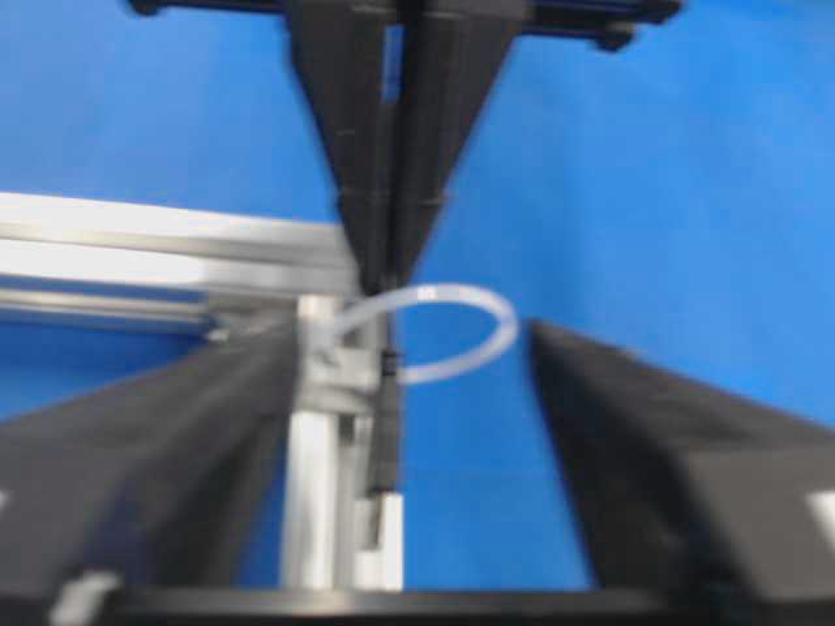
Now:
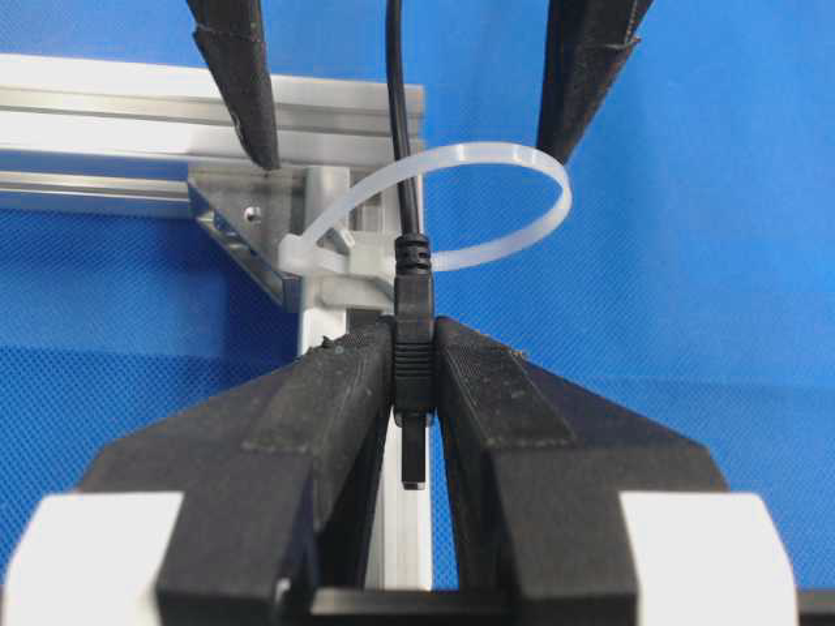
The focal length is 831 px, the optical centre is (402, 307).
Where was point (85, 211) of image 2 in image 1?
[110, 327]
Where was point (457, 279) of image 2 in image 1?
[425, 389]
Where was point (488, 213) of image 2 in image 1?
[452, 333]
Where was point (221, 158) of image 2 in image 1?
[230, 286]
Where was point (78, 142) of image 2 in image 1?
[112, 271]
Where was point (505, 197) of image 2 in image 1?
[466, 320]
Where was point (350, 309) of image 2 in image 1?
[336, 413]
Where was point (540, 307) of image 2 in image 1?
[496, 413]
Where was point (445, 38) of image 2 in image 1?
hidden
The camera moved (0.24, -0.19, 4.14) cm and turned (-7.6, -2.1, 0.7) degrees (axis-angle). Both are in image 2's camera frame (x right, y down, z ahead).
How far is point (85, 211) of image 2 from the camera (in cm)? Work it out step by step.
Match in image 1: (110, 327)
Lens distortion: small
Without the rotation = (110, 327) rotated by (7.6, 2.1, -0.7) degrees = (142, 220)
Shift in x = 142 − 85 = 57 px
Pixels from centre = 142 − 402 = -260 px
Depth = (focal length × move right − pixels from centre × move ahead) / shift = (831 × 0.24 − (-260) × 4.14) / 57 = (199.44 − (-1076.4)) / 57 = 1275.84 / 57 = 22.4 cm
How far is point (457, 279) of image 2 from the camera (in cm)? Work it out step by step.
Match in image 1: (425, 389)
Lens distortion: small
Without the rotation = (425, 389) rotated by (7.6, 2.1, -0.7) degrees = (456, 278)
Shift in x = 456 − 457 = -1 px, too small to triangulate
Estimated depth ≈ 23.1 cm
